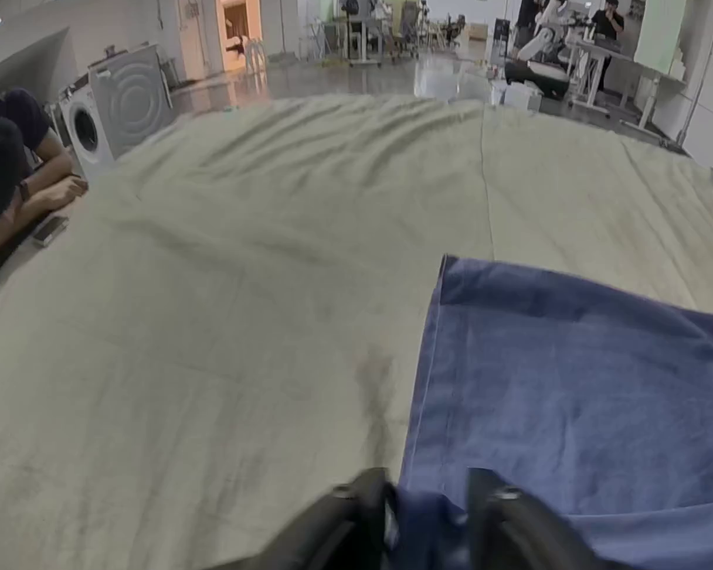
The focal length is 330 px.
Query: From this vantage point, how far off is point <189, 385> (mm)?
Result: Approximately 209 mm.
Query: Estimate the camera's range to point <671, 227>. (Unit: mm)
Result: The depth is 297 mm.
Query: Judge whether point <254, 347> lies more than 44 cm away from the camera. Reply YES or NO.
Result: NO
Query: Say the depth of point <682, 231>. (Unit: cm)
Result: 29.2 cm, roughly.
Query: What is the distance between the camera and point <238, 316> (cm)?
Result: 24.8 cm.
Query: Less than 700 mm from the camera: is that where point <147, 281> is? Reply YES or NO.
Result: YES
